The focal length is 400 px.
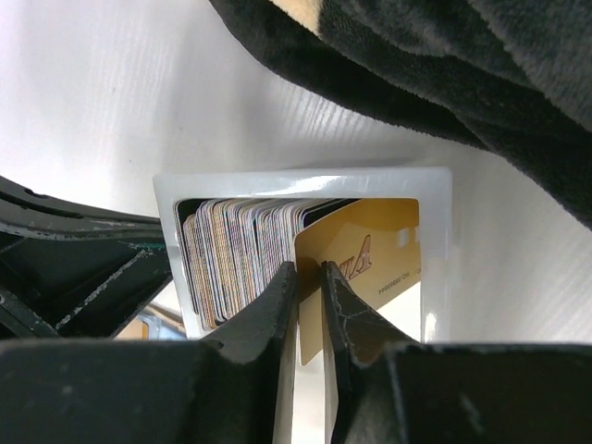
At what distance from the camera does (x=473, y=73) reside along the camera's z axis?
125mm

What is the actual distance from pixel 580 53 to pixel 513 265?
0.147 metres

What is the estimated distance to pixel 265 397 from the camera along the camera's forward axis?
0.181ft

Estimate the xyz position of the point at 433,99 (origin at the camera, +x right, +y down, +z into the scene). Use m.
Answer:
(0.049, -0.044, 0.142)

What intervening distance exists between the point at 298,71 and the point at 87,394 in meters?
0.191

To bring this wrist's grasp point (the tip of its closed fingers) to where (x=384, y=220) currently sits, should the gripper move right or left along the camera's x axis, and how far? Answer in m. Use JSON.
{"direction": "right", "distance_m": 0.033}

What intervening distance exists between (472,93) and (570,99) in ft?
0.143

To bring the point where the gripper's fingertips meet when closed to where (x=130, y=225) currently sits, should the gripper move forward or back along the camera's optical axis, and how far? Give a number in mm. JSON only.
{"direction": "forward", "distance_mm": 36}

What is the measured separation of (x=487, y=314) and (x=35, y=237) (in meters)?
0.215

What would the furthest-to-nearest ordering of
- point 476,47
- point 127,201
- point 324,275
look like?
point 127,201, point 324,275, point 476,47

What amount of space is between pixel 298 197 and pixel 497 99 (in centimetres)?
7.5

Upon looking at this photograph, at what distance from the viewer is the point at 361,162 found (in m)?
0.213

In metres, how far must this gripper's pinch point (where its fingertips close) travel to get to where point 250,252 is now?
0.027

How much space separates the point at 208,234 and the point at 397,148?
0.105m

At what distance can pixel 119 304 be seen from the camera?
19.2 cm

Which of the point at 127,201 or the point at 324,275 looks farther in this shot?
the point at 127,201

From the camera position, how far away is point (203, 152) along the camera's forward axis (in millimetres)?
249

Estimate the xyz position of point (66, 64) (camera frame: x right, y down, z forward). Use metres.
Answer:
(-0.151, -0.104, 0.269)

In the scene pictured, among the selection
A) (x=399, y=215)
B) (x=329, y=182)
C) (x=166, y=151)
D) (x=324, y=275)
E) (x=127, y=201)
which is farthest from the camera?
(x=127, y=201)

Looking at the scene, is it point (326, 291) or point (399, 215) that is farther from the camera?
point (399, 215)

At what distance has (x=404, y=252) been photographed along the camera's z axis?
0.184m

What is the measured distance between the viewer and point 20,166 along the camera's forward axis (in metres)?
0.319

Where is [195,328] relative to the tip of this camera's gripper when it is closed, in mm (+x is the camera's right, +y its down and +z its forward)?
(-50, 31, 34)

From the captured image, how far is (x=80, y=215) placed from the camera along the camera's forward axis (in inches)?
6.95

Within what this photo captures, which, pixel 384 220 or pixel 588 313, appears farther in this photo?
pixel 588 313

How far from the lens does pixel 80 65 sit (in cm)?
26.5

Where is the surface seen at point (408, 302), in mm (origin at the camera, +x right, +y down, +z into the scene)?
(64, 46, 225)
